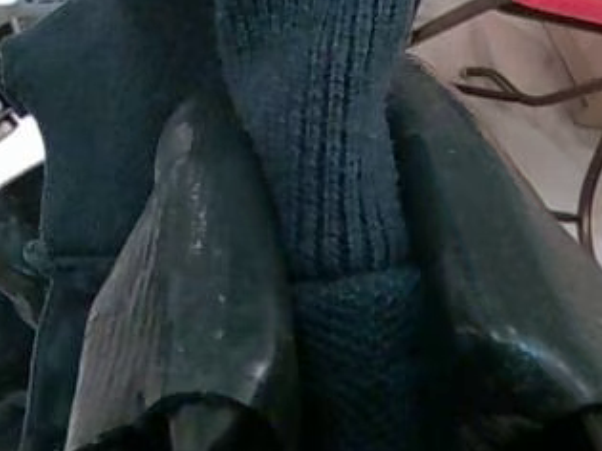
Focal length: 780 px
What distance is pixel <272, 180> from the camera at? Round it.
7 cm.
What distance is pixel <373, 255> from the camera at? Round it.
6 cm.
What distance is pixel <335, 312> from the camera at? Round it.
6 cm.
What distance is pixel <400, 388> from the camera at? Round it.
6 cm.
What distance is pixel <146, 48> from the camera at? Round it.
11 cm.
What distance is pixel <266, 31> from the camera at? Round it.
7 cm.
